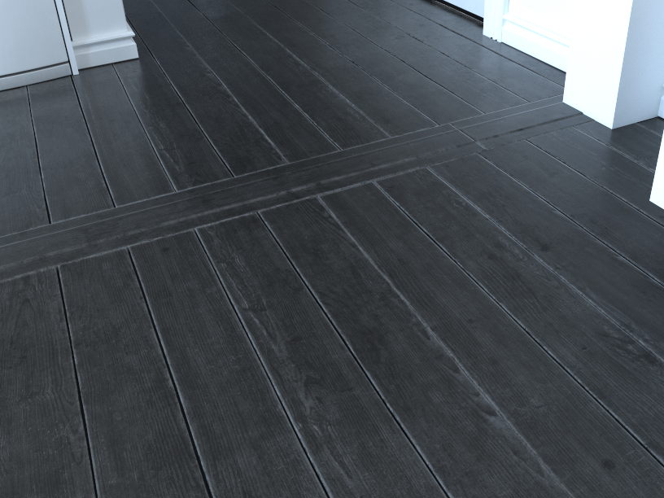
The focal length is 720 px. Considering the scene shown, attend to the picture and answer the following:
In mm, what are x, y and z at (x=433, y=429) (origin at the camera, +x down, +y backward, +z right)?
(313, -1304, 176)

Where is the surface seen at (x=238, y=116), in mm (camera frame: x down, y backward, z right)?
(-450, -2400, -320)

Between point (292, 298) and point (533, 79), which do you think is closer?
point (292, 298)

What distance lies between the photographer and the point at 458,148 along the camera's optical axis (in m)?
2.14

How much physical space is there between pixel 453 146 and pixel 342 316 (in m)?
0.81

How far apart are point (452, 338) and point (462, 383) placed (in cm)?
12

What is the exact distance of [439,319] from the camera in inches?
60.4

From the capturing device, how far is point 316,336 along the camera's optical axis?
59.3 inches

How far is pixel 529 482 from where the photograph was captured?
3.97 feet

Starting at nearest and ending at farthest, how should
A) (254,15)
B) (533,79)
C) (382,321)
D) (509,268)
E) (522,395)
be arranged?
(522,395)
(382,321)
(509,268)
(533,79)
(254,15)

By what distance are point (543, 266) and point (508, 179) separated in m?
0.39

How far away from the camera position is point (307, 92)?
8.33 ft

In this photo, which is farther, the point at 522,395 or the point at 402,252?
the point at 402,252

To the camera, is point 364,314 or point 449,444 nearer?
point 449,444

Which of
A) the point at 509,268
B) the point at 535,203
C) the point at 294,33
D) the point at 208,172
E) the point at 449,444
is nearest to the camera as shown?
the point at 449,444

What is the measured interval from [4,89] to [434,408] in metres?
2.20

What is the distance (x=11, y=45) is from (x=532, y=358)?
7.33 feet

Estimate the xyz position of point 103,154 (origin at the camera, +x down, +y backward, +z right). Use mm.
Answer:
(-299, -2221, -723)

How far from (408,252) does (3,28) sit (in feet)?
6.09

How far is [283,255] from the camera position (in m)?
1.74

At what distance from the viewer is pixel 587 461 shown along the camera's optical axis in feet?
4.07

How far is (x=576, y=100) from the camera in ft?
7.52

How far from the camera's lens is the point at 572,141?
2.14 meters
